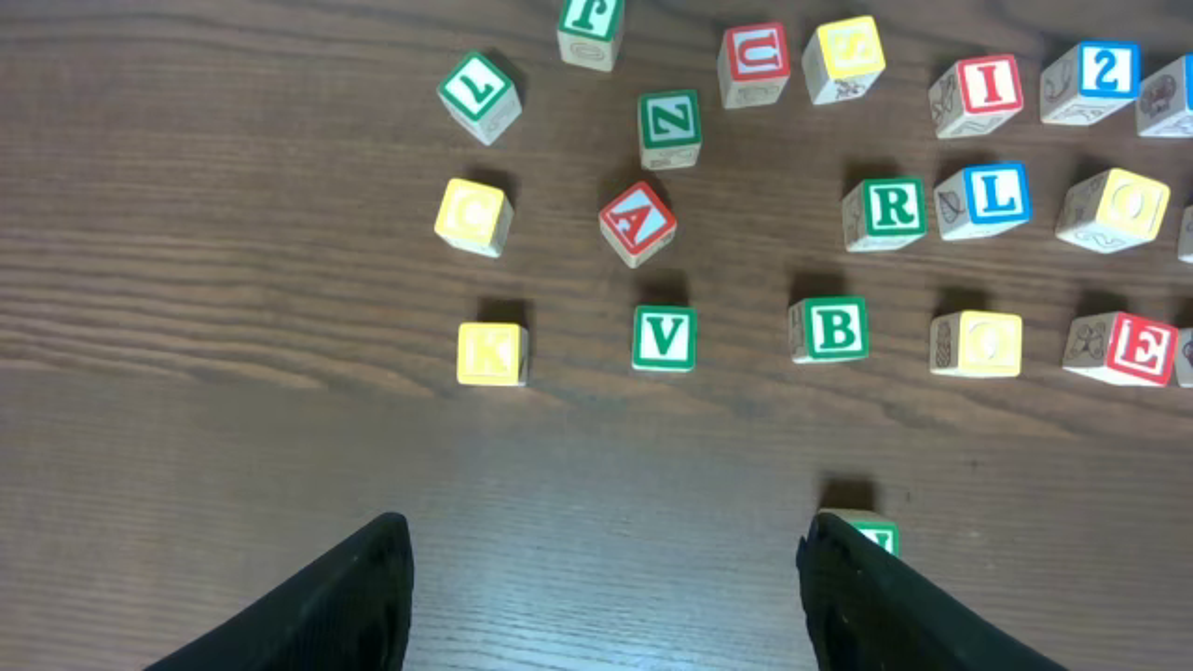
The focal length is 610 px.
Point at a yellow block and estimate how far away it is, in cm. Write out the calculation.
Location: (850, 45)
Edge pixels: (824, 55), (878, 41)
Apparent size = √((878 - 824)² + (55 - 41)²) = 56 px
Actual size ≈ 2.8 cm
Distance = focal length × actual size / apparent size = 610 × 2.8 / 56 = 30.5 cm
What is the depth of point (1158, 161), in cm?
32.6
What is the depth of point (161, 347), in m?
0.34
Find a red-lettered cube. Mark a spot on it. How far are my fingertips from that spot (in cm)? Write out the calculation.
Where the fingertips would meet: pixel (594, 550), depth ≈ 9.5 cm
Red-lettered cube: pixel (640, 224), depth ≈ 30.3 cm
Forward = object depth - fingertip depth = 30.3 - 9.5 = 20.8 cm
Right of the fingertips ≈ 2.1 cm
Down from the fingertips ≈ -8.9 cm
Total distance = √(forward² + right² + down²) = √(20.8² + 2.1² + (-8.9)²) = 22.7 cm
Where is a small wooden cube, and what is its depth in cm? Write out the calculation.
Location: (975, 95)
Edge pixels: (970, 61), (981, 134)
Apparent size = √((981 - 970)² + (134 - 61)²) = 74 px
Actual size ≈ 3.9 cm
Distance = focal length × actual size / apparent size = 610 × 3.9 / 74 = 32.1 cm
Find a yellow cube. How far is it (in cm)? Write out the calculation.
Location: (491, 355)
Edge pixels: (457, 354), (526, 354)
Apparent size = 526 - 457 = 69 px
Actual size ≈ 3.4 cm
Distance = focal length × actual size / apparent size = 610 × 3.4 / 69 = 30.1 cm
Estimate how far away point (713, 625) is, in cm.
31.2
